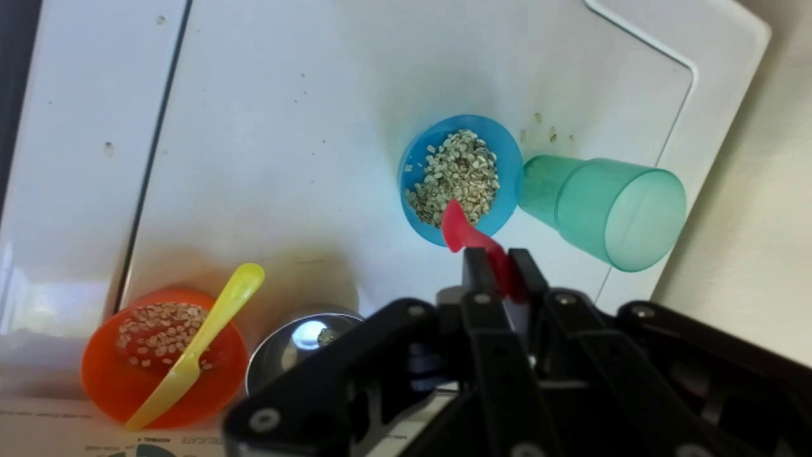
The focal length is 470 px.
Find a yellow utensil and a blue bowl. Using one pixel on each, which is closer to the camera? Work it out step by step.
Yellow utensil: at (190, 355), depth: about 36.4 cm
Blue bowl: at (512, 184), depth: about 44.9 cm
Comparison: 36.4 < 44.9
Answer: yellow utensil
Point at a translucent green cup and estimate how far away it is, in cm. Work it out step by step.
Location: (589, 196)
Opposite edges: (520, 197), (682, 227)
Span in pixels = sqrt((682 - 520)^2 + (227 - 197)^2) = 165 px
Real span: about 14.2 cm
Distance from the camera = focal length * real span / span in pixels = 470 * 14.2 / 165 = 40.4 cm
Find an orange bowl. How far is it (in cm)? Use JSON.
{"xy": [102, 374], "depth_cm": 36.7}
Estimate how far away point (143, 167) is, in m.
0.365
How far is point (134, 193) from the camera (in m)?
0.368
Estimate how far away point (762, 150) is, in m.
0.591
